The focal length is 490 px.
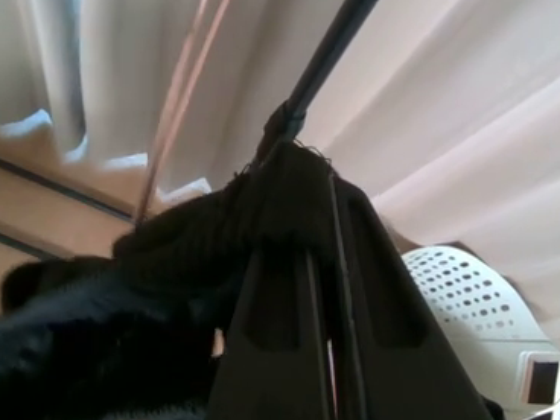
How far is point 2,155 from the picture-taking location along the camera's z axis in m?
1.226

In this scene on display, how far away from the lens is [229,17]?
0.716m

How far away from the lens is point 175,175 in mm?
1202

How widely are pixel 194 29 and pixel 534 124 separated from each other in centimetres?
49.0

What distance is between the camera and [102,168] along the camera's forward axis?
1285 mm

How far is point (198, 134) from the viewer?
104.5 cm

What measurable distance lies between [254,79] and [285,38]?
137mm

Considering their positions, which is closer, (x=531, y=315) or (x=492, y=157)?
(x=492, y=157)

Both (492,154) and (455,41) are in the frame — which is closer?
(455,41)

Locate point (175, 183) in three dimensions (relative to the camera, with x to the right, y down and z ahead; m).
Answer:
(-0.260, -0.066, 1.247)

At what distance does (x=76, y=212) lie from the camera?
4.035 ft

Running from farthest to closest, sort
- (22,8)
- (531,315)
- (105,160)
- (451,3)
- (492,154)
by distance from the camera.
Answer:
(105,160)
(531,315)
(22,8)
(492,154)
(451,3)

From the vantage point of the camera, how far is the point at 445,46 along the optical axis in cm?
65.3

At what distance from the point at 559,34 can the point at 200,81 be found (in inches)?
21.34

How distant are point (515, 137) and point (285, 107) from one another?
418 mm

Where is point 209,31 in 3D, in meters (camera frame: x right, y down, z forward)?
(-0.103, -0.261, 0.728)

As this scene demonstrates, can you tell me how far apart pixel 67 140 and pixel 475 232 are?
0.948 meters

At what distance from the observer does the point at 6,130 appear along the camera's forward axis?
49.15 inches

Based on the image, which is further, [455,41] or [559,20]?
[455,41]

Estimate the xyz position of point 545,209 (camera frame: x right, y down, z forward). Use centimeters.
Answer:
(44.2, -0.1, 82.2)

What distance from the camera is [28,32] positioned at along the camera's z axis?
94.5 cm

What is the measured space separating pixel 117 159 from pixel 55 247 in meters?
0.264

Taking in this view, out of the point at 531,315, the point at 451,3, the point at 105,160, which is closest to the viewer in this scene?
the point at 451,3
